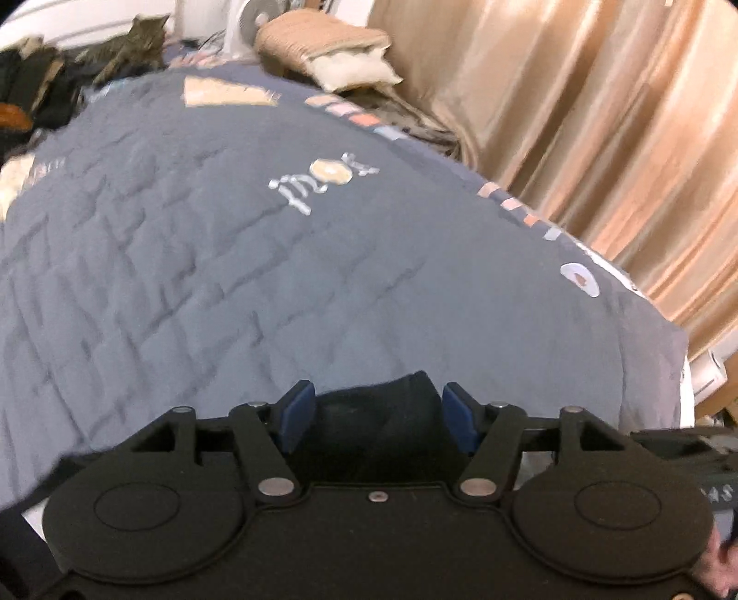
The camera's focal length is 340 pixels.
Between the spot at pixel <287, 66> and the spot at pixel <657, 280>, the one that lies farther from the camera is the spot at pixel <287, 66>.
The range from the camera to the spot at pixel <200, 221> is 29.8 cm.
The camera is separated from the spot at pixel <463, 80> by 101.3 cm.
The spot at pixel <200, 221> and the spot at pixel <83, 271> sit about 12.7 cm from each other.
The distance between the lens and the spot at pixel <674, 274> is 85.2 cm.
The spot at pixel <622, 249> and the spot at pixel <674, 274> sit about 21.8 cm from each other.
